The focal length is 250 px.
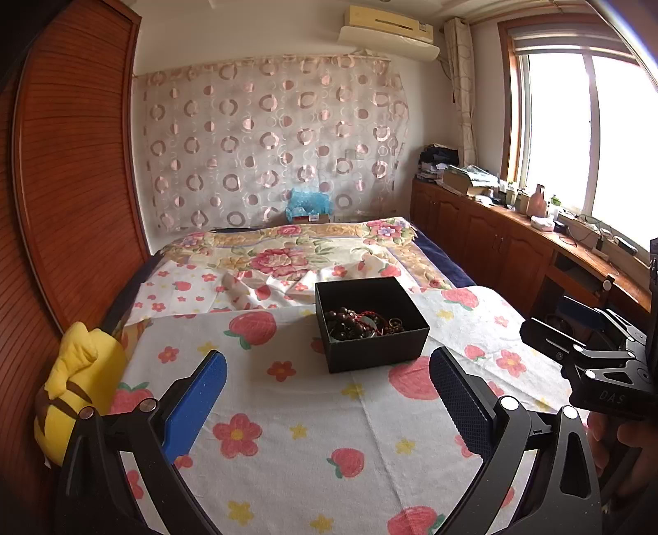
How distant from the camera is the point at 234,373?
0.29m

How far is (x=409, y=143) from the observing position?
196.2 cm

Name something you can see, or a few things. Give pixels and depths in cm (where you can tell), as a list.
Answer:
- open black box (370,325): 32.7 cm
- low wooden cabinet (494,247): 134.4 cm
- bed (288,264): 113.4 cm
- yellow plush toy (78,387)
- white cloth (313,420): 24.5 cm

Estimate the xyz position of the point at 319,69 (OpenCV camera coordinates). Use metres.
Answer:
(-0.072, -1.682, 1.501)

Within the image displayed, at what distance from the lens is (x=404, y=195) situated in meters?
2.21

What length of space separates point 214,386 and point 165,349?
0.30 m

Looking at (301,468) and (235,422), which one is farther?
(235,422)

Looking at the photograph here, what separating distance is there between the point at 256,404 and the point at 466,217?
1778mm

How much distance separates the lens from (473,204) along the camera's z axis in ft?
4.83

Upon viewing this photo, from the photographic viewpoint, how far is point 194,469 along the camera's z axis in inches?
6.92

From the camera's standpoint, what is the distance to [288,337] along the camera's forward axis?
0.36m

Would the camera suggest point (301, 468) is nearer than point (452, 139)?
Yes

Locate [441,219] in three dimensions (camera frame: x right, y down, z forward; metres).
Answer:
(0.911, -0.483, 1.851)

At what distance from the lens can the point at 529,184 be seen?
1.43 metres

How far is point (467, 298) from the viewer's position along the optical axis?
1.436 ft

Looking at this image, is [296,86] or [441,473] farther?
[296,86]

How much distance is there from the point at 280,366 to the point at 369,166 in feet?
6.72

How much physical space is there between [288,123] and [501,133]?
1.71m
